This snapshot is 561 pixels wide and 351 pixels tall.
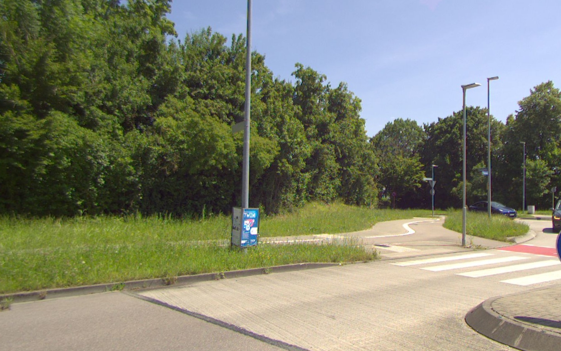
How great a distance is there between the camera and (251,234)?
10.1 metres

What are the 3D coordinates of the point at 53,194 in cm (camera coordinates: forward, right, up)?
(1636, -845, -69)

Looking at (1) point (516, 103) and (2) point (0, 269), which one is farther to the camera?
(1) point (516, 103)

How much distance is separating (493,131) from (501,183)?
9.91 meters

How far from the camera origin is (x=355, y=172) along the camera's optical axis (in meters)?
31.0

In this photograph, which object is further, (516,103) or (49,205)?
(516,103)

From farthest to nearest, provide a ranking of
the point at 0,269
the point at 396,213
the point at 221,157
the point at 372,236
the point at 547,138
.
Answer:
the point at 547,138
the point at 396,213
the point at 221,157
the point at 372,236
the point at 0,269

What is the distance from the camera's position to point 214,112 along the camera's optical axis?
70.3ft

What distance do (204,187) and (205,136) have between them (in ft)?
12.1

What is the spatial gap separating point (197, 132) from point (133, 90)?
15.8ft

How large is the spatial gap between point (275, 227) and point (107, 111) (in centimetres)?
947

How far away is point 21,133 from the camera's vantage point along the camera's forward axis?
51.0 ft

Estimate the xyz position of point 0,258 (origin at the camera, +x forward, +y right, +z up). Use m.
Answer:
(7.72, -4.90, -1.41)

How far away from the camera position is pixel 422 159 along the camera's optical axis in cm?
7617

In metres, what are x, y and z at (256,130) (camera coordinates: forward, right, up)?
(22.04, -1.20, 2.29)

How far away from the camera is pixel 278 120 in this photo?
2184 cm

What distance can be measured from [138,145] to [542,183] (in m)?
55.6

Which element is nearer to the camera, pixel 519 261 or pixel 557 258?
pixel 557 258

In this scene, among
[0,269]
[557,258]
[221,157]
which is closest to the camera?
[557,258]

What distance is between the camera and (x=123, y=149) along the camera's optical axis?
744 inches

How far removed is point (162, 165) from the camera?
1849 centimetres

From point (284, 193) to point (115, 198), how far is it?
29.2 ft

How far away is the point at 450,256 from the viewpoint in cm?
1026
